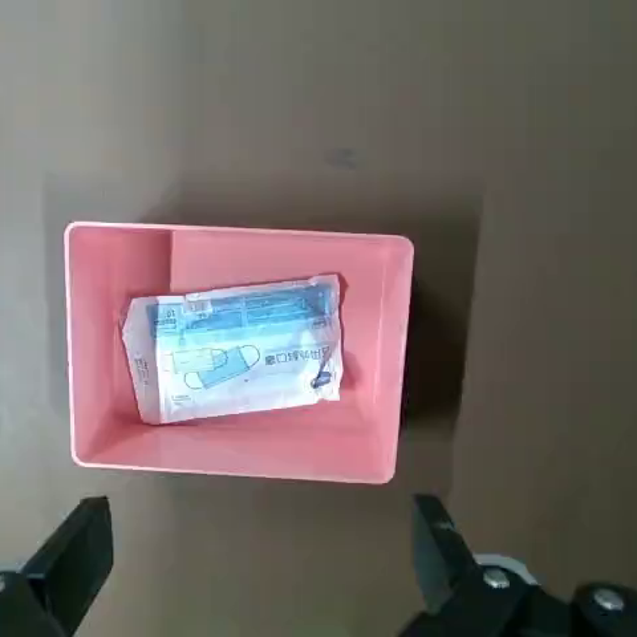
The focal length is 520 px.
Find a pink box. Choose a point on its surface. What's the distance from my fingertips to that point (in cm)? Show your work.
Where the fingertips would meet: pixel (265, 500), depth ≈ 15.6 cm
Pink box: pixel (343, 441), depth ≈ 57.8 cm
Forward = object depth - fingertip depth = 57.8 - 15.6 = 42.2 cm
Right of the fingertips ≈ 6.4 cm
Down from the fingertips ≈ 8.1 cm
Straight-line distance = √(forward² + right² + down²) = √(42.2² + 6.4² + 8.1²) = 43.4 cm
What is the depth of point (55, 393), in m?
0.600
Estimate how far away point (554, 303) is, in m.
0.555
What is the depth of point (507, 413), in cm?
57.8
